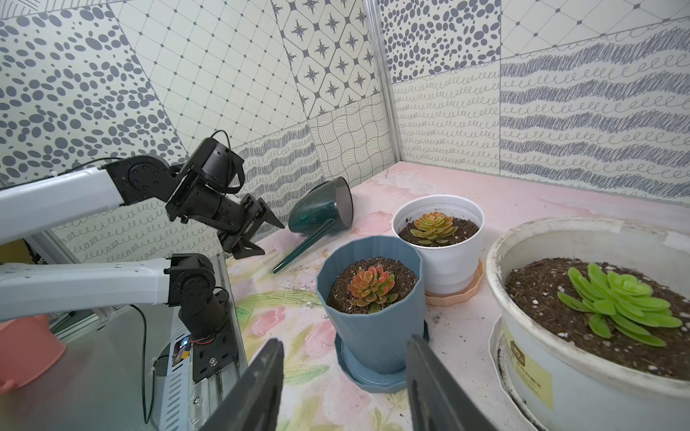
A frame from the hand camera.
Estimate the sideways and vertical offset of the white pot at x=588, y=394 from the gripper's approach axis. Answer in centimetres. To line the gripper up with the white pot at x=588, y=394 in its own frame, it should move 17.8 centimetres right and 10.1 centimetres down.
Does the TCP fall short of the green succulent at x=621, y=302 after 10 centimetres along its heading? No.
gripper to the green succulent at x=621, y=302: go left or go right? Pretty sure it's right.
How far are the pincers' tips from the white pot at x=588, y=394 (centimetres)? Something like 20.8 centimetres.
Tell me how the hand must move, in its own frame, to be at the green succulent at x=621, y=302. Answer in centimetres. The gripper should go 21.4 centimetres right, 5.4 centimetres down and 7.6 centimetres forward.
